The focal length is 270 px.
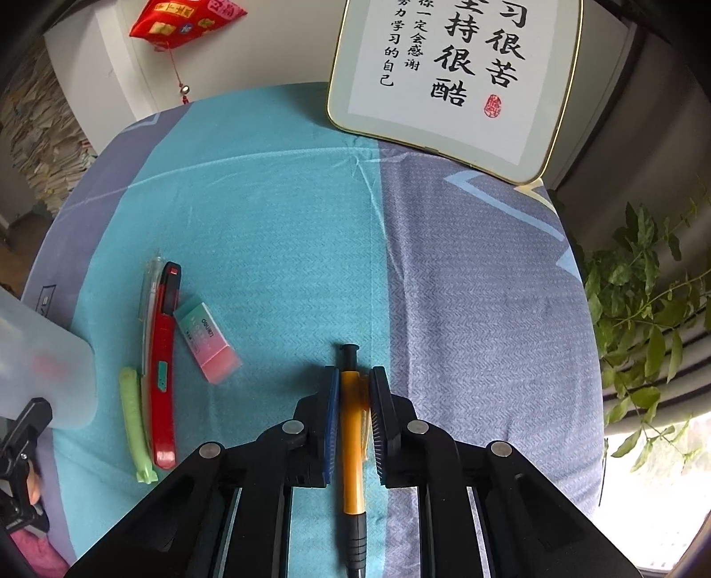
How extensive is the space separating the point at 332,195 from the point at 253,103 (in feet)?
0.673

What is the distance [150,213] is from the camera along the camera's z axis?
0.174 m

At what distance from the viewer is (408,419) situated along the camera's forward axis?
0.085 m

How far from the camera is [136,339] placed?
0.433 feet

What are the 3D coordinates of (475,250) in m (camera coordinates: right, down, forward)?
(0.077, -0.033, 0.159)

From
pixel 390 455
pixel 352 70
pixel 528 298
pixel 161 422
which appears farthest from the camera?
pixel 352 70

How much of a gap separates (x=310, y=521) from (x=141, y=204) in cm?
27.0

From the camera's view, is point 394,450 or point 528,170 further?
point 528,170

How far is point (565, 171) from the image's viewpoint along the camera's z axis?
1.685 feet

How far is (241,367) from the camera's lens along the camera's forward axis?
0.129 metres

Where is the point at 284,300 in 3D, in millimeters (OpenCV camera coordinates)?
(-37, -2, 144)

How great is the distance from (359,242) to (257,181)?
9.7cm

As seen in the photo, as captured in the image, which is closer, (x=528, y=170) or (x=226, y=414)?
(x=226, y=414)

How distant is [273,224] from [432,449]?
6.01 inches

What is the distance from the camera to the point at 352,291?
5.78 inches

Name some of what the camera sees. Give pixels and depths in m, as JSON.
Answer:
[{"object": "eraser", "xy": [207, 343], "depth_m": 0.123}, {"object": "tablecloth", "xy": [276, 222], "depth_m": 0.166}, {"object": "orange mechanical pencil", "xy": [352, 440], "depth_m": 0.111}]

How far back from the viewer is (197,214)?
17.1 centimetres

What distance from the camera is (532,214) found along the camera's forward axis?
0.574 ft
